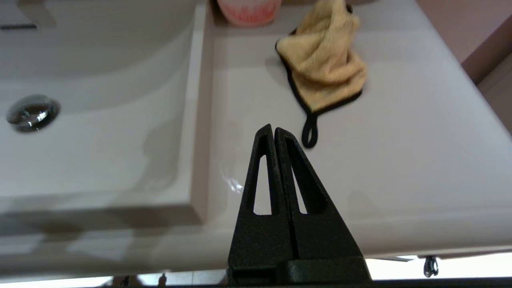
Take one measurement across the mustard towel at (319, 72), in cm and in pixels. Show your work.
Real span ≈ 10.0 cm
Edges: (289, 81), (361, 60)
Span in the image = √((361 - 289)² + (81 - 60)²) = 75 px
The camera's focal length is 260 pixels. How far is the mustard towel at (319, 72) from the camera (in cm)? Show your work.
Distance from the camera = focal length · real span / span in the image = 260 · 10.0 / 75 = 34.7 cm
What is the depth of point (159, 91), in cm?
37.8
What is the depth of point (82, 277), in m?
0.26
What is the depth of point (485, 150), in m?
0.30
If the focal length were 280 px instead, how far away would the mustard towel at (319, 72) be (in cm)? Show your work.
Distance from the camera = focal length · real span / span in the image = 280 · 10.0 / 75 = 37.3 cm
